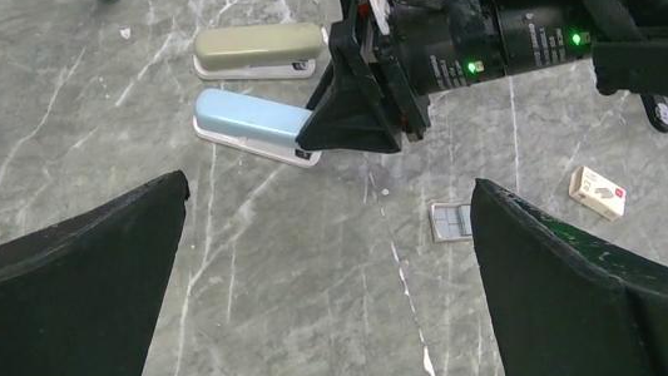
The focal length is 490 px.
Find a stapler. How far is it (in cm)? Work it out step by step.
Position in the image: (282, 50)
Endpoints: (194, 53), (321, 50)
Apparent size = √((321 - 194)² + (53 - 50)²) = 127 px
True size ≈ 10.2 cm
Depth = focal length × true size / apparent size = 490 × 10.2 / 127 = 39.4 cm
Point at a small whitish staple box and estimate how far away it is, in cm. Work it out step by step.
Position in the image: (592, 188)
Endpoints: (571, 178), (624, 209)
Apparent size = √((624 - 571)² + (209 - 178)²) = 61 px
True size ≈ 5.8 cm
Depth = focal length × true size / apparent size = 490 × 5.8 / 61 = 46.6 cm
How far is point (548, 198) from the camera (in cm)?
48.4
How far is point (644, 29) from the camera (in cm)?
22.8
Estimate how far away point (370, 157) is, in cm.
43.7
